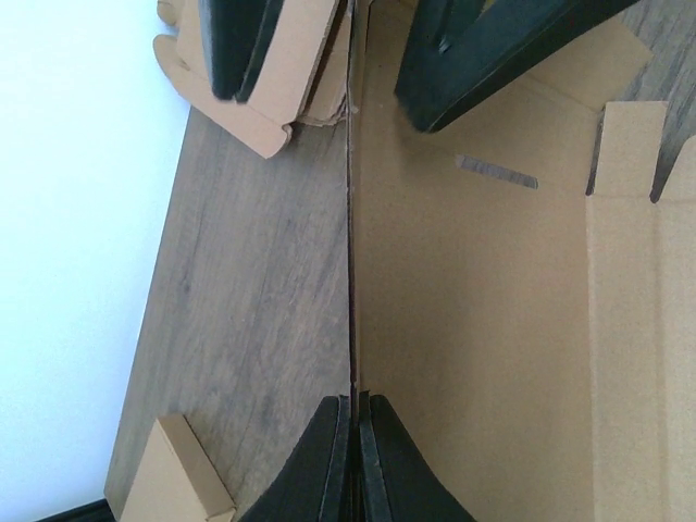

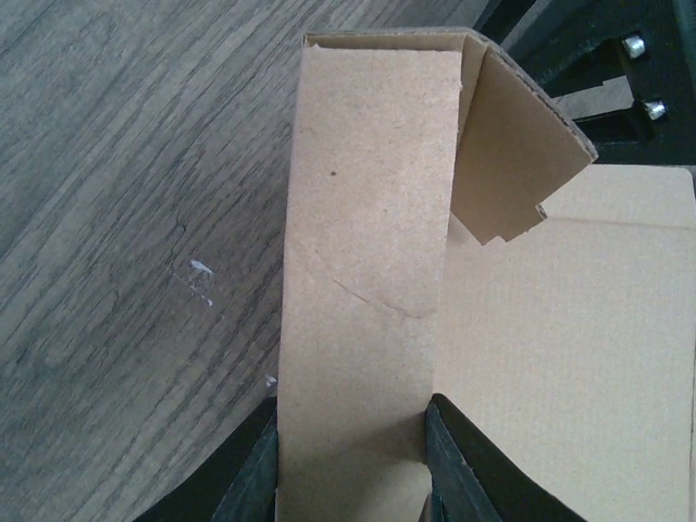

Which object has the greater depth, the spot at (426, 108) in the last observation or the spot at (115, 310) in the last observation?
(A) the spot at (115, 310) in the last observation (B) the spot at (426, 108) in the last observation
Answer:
A
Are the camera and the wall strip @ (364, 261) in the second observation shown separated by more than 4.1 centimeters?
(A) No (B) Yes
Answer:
B
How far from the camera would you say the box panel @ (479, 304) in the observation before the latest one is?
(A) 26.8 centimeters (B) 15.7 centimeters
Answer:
B
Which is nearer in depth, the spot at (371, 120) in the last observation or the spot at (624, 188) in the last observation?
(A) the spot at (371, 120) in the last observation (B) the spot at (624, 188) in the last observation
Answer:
A
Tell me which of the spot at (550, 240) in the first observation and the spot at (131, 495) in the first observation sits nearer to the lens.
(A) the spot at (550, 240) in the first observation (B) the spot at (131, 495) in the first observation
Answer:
A
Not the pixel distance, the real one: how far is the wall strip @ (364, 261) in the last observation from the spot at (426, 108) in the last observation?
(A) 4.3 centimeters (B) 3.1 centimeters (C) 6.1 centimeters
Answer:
B
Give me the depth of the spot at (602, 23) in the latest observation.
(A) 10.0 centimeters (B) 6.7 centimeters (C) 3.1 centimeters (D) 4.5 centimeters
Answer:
A
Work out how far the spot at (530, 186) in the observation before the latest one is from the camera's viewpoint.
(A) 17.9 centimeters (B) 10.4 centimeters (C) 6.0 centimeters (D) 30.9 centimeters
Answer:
A
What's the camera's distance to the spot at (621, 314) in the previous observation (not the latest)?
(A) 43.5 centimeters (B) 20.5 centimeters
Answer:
B
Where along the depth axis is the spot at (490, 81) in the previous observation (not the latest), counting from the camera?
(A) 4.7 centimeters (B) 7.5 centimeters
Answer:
B
